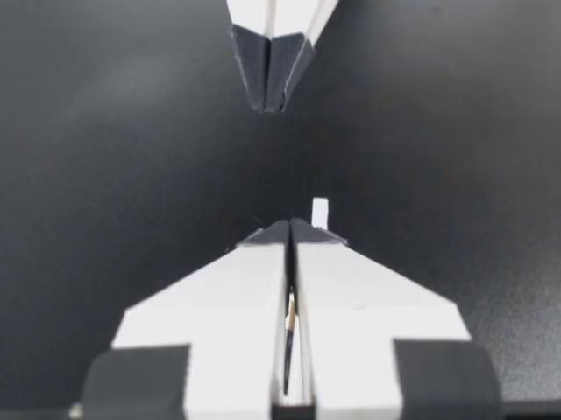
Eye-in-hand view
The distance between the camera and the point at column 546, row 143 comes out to three hundred eighty-five millimetres.
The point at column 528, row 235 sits three hundred fifty-five millimetres from the camera.
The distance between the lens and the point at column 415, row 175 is three hundred seventy-one millimetres.
